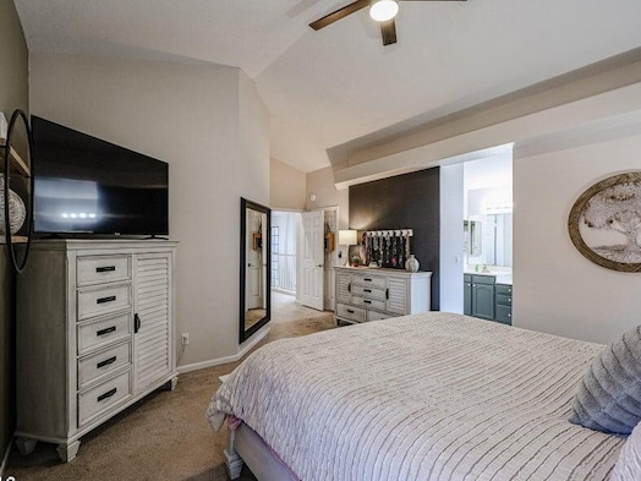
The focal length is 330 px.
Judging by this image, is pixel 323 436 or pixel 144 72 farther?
pixel 144 72

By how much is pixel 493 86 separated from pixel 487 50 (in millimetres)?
478

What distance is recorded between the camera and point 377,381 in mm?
1368

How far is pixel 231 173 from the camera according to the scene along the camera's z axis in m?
3.70

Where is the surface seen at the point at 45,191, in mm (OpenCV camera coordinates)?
(-1794, -318, 2144)

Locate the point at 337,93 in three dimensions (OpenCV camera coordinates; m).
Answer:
(0.19, -1.73, 3.92)

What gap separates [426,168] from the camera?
463cm

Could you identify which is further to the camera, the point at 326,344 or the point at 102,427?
the point at 102,427

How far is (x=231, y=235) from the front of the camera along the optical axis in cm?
371

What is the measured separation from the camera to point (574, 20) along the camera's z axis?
2.42 meters

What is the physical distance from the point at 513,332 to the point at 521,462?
1.52m

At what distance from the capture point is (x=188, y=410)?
2.56 metres

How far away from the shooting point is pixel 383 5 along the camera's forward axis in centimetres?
208

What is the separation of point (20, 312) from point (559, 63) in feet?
14.5

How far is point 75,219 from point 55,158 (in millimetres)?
421

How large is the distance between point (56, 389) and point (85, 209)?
1.22 metres

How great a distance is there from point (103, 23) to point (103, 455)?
319cm

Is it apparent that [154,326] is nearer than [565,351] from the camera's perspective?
No

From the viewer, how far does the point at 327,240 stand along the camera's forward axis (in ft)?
20.9

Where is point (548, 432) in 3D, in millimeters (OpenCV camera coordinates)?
(701, 591, 1005)

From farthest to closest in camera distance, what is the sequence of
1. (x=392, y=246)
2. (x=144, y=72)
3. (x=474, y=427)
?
1. (x=392, y=246)
2. (x=144, y=72)
3. (x=474, y=427)

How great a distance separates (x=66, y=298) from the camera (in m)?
2.00

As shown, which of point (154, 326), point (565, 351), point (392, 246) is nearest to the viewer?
point (565, 351)
